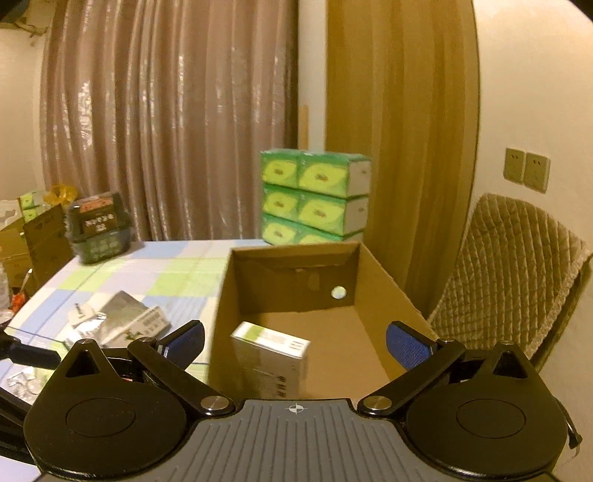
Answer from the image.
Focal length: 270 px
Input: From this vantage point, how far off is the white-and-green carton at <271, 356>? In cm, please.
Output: 25 cm.
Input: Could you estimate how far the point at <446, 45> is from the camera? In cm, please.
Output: 56 cm.
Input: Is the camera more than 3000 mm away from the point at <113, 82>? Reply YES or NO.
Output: NO.
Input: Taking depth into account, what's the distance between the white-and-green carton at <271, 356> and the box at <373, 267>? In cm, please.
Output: 21 cm.
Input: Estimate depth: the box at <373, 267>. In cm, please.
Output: 39 cm.
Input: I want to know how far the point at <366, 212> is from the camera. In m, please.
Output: 0.62 m.
